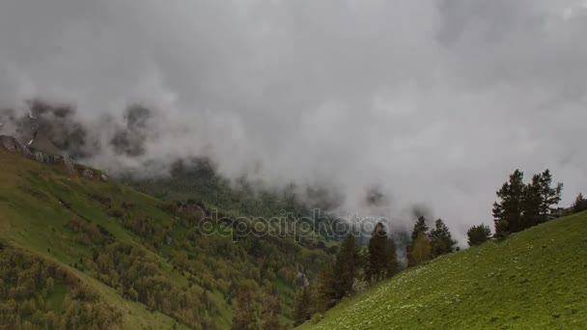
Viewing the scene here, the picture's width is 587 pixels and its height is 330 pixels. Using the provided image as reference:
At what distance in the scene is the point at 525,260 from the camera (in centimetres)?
4831

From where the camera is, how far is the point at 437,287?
52.6 meters

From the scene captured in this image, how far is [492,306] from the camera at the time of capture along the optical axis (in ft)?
121

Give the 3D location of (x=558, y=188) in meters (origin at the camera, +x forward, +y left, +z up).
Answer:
(79.50, -49.12, -4.38)

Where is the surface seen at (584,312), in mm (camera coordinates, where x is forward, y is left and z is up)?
(30000, -20360, -10298)

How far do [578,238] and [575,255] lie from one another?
5.86 m

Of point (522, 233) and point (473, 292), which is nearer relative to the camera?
point (473, 292)

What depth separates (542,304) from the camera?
34.3 m

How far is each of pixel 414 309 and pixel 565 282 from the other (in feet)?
45.3

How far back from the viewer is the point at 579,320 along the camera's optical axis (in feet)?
93.8

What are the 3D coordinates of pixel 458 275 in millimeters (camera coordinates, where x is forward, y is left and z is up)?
(54312, -20844, -13998)

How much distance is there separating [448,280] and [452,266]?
29.6ft

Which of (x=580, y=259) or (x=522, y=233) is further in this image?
(x=522, y=233)

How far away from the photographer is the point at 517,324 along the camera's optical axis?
31031 millimetres

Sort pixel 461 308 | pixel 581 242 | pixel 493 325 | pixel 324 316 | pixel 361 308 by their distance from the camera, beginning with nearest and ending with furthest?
pixel 493 325 < pixel 461 308 < pixel 581 242 < pixel 361 308 < pixel 324 316

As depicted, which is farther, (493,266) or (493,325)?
(493,266)

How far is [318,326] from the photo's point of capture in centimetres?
6112

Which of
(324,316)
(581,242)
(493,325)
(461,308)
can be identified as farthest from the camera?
(324,316)

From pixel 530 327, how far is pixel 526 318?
216 cm

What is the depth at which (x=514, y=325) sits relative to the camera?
101 feet

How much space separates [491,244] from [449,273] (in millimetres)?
13859

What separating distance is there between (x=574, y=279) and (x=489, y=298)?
7.34 metres

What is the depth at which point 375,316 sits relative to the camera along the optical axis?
1909 inches
